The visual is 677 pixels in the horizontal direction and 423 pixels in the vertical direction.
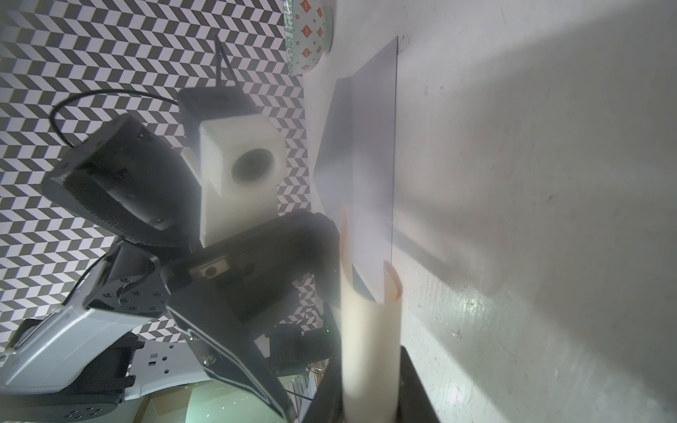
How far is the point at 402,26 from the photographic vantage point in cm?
14.8

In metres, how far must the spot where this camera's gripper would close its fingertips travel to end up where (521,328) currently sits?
0.069

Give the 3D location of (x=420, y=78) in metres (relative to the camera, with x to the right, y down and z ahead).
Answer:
(0.045, -0.074, 0.137)

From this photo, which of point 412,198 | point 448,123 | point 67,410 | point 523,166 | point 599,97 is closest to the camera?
point 599,97

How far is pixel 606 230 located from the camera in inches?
2.75

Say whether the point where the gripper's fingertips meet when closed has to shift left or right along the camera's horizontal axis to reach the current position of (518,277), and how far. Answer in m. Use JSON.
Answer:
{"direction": "right", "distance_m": 0.066}

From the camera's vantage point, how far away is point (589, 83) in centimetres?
7.0

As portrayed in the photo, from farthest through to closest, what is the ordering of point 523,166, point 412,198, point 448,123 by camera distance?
point 412,198 > point 448,123 > point 523,166

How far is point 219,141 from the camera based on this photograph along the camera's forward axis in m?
0.110

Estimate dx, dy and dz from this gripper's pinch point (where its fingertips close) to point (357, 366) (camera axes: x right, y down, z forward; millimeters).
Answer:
(-1, -14, -32)

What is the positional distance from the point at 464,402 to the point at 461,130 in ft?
0.450

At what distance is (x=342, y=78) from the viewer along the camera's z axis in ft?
0.840

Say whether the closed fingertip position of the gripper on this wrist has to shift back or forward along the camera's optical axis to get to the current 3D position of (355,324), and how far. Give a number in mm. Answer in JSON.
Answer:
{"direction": "back", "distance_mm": 31}

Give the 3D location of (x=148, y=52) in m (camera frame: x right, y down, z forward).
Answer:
(-0.422, -0.330, 0.514)

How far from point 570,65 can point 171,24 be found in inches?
27.98

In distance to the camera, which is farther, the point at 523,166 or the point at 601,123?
the point at 523,166

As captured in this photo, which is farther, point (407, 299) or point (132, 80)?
point (132, 80)

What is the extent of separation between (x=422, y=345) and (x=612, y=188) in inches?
5.28

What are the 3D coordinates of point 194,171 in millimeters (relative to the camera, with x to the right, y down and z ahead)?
(-79, -22, 126)

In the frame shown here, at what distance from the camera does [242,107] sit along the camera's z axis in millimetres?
121

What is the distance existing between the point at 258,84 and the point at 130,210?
0.532 meters

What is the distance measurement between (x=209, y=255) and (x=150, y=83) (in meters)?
0.603

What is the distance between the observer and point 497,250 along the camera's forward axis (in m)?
0.104

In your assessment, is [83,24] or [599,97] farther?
[83,24]

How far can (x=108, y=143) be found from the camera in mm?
147

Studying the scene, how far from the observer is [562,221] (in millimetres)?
80

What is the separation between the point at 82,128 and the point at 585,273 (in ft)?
2.653
